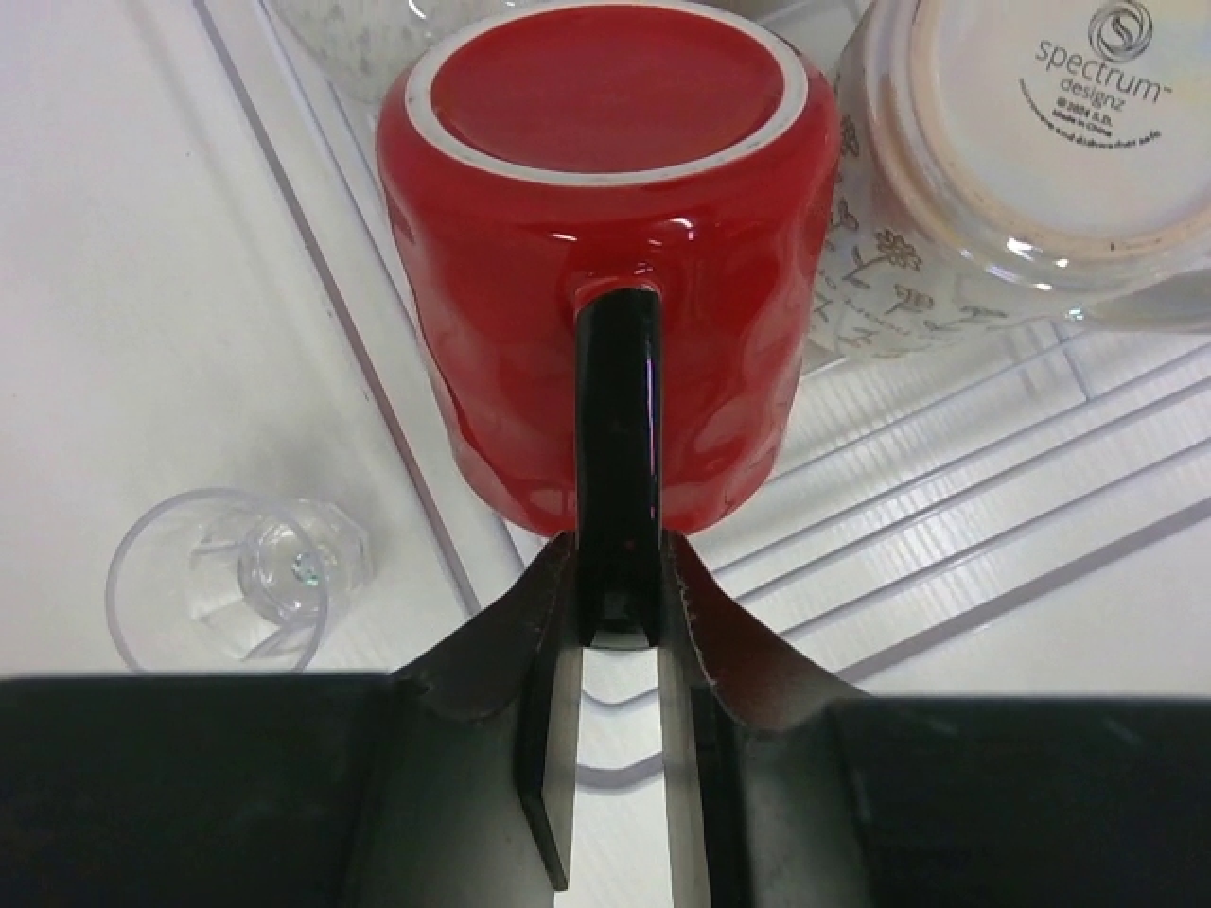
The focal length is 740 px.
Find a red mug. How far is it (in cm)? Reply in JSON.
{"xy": [578, 152], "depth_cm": 11.9}
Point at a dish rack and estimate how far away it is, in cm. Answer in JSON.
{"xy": [956, 490], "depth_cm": 28.1}
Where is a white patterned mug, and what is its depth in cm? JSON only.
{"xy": [1024, 180], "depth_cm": 14.1}
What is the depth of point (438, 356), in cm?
14.1
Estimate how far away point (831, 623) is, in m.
0.28
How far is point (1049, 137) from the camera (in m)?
0.14
